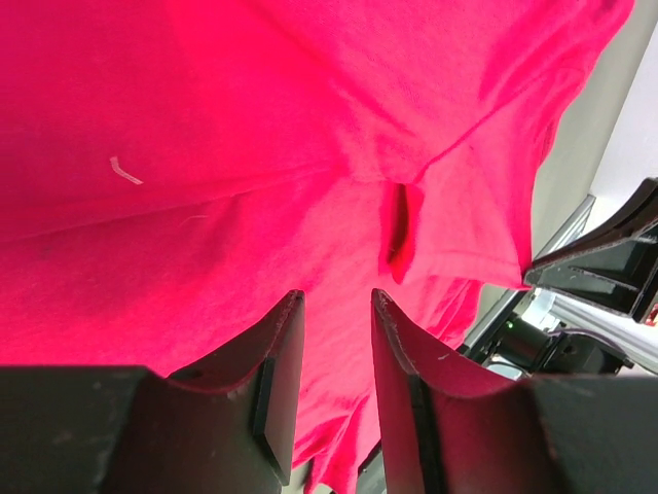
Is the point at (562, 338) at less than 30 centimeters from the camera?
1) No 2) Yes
1
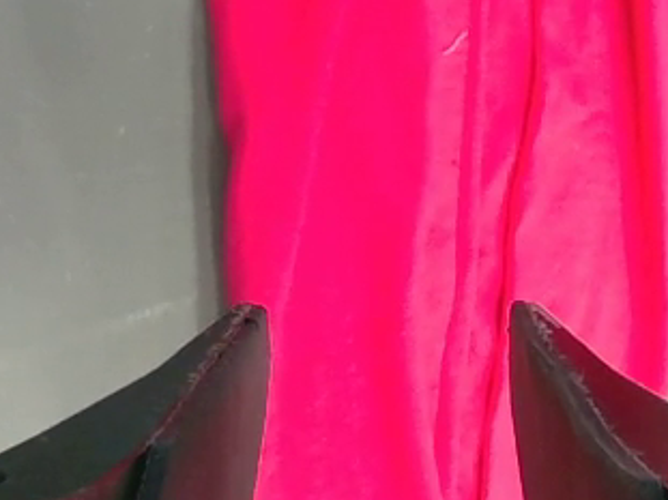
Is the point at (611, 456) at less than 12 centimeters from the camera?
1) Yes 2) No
1
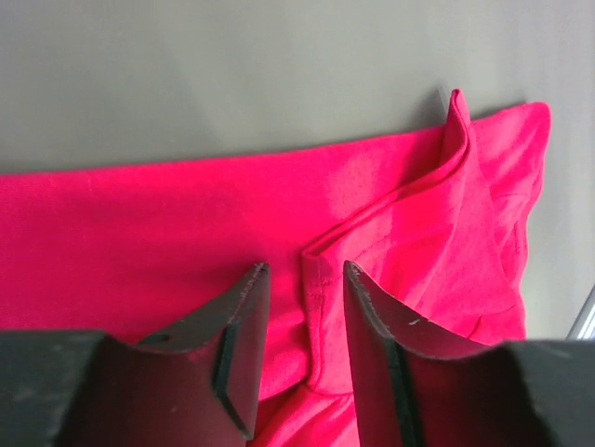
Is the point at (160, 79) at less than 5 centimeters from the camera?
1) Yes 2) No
2
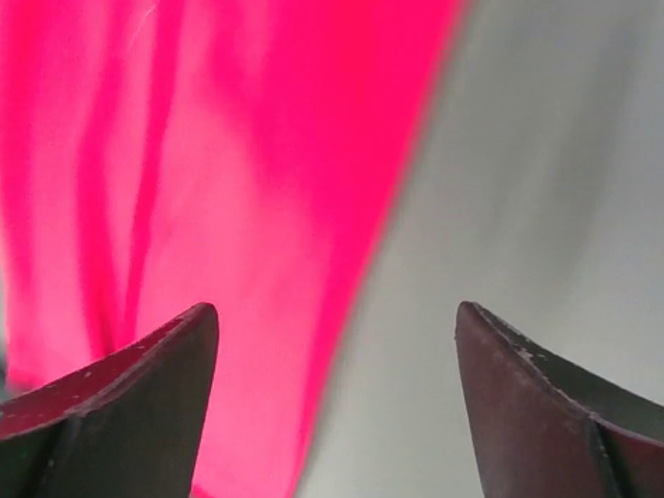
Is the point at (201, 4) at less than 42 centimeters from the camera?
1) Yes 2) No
1
